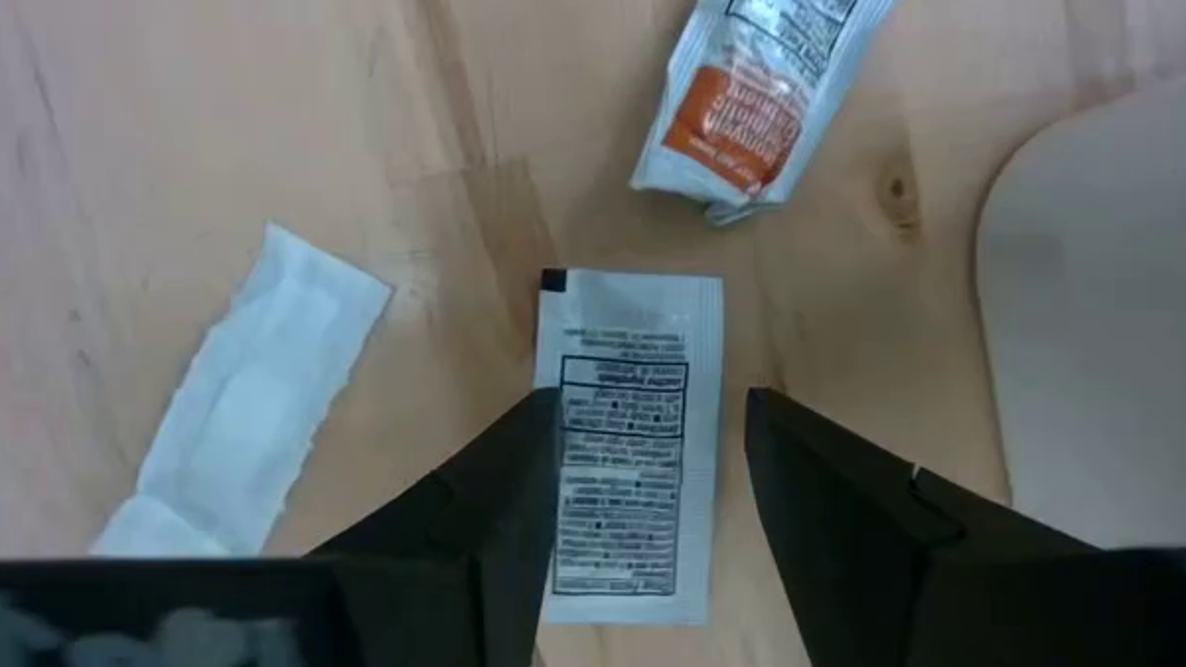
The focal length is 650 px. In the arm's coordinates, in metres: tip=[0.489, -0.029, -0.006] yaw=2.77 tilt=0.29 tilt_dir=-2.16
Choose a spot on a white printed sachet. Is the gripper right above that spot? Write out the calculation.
White printed sachet: pixel (630, 427)
Where the gripper would land: (668, 424)
Error right in the image ~ -0.007 m
Error up in the image ~ -0.001 m
Image right, in the arm's axes = (cos(yaw), sin(yaw)) = (cos(2.77), sin(2.77)) = (-0.932, 0.363)
Image up, in the arm's axes = (-sin(yaw), cos(yaw)) = (-0.363, -0.932)
Move = error right * image right + error up * image up = -0.007 * (-0.932, 0.363) + (-0.001) * (-0.363, -0.932) = (0.007, -0.002) m
Goal = tip + move = (0.489, -0.029) + (0.007, -0.002) = (0.496, -0.031) m
Distance to move = sqrt(0.007**2 + (-0.002)**2) = 0.007 m
Lined up (within 0.02 m)? 0.007 < 0.02, so yes
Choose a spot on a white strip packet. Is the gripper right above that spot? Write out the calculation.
White strip packet: pixel (245, 387)
Where the gripper would land: (668, 424)
Error right in the image ~ -0.068 m
Error up in the image ~ 0.008 m
Image right, in the arm's axes = (cos(yaw), sin(yaw)) = (cos(2.77), sin(2.77)) = (-0.932, 0.363)
Image up, in the arm's axes = (-sin(yaw), cos(yaw)) = (-0.363, -0.932)
Move = error right * image right + error up * image up = -0.068 * (-0.932, 0.363) + 0.008 * (-0.363, -0.932) = (0.060, -0.032) m
Goal = tip + move = (0.489, -0.029) + (0.060, -0.032) = (0.549, -0.061) m
Distance to move = sqrt(0.060**2 + (-0.032)**2) = 0.068 m
Lined up (within 0.02 m)? 0.068 >= 0.02, so no
